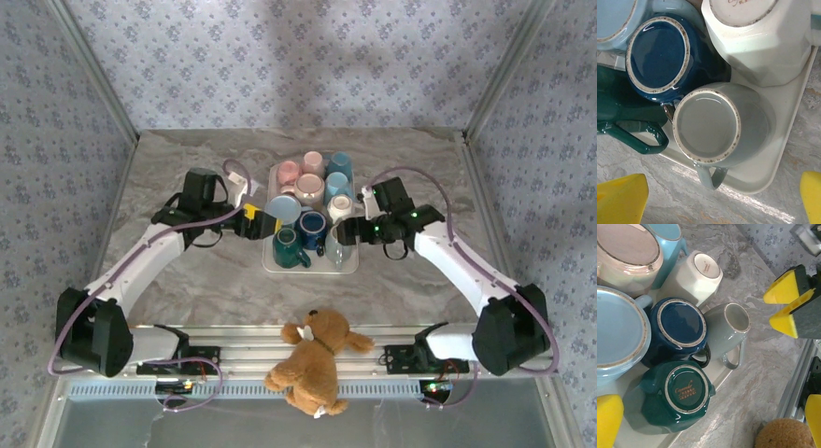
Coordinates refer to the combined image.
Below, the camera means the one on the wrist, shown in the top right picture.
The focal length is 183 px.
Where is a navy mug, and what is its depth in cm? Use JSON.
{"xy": [658, 53], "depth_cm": 16.5}
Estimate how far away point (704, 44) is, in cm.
16.2
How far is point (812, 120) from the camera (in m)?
0.196
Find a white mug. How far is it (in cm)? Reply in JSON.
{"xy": [763, 42], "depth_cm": 11.1}
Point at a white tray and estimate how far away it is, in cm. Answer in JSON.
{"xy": [769, 158], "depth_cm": 20.8}
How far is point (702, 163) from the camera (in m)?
0.126
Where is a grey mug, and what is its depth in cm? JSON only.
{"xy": [707, 123], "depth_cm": 12.9}
